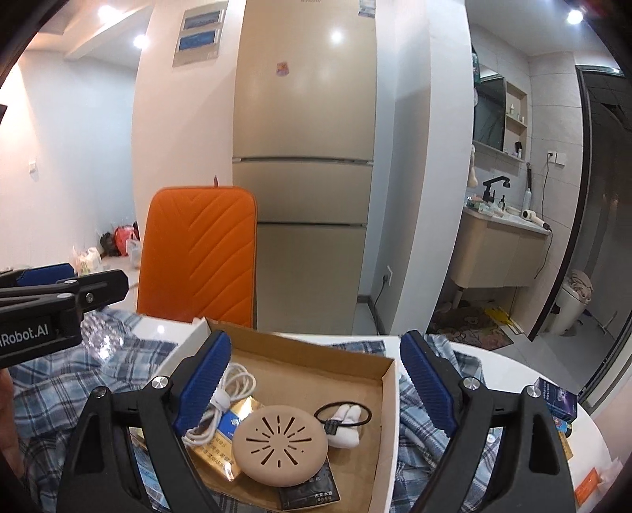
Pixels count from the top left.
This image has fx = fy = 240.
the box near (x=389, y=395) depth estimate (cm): 21
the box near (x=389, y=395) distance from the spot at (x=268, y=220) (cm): 78
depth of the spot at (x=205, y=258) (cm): 50
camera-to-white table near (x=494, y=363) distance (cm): 28
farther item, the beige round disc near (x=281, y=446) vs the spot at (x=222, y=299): spot at (x=222, y=299)
